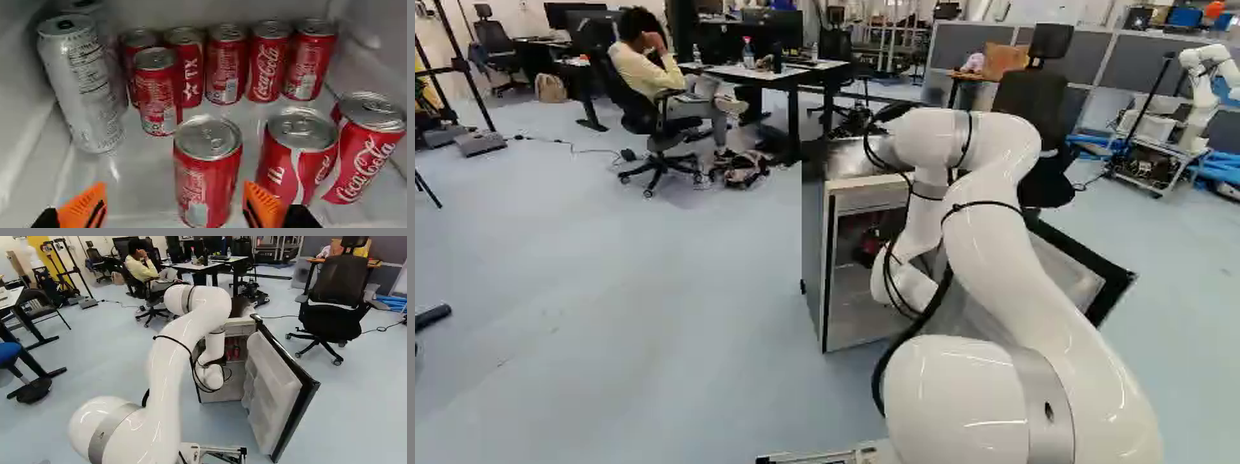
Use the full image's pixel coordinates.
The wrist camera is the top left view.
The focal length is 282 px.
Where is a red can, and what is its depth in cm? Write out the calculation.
Pixel: (208, 174)
Edge pixels: (175, 173), (239, 173)
Apparent size = 239 - 175 = 64 px
Real size ≈ 5.2 cm
Depth = focal length · real size / apparent size = 282 · 5.2 / 64 = 22.9 cm
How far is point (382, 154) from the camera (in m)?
0.232
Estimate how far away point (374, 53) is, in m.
0.337
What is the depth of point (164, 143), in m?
0.397
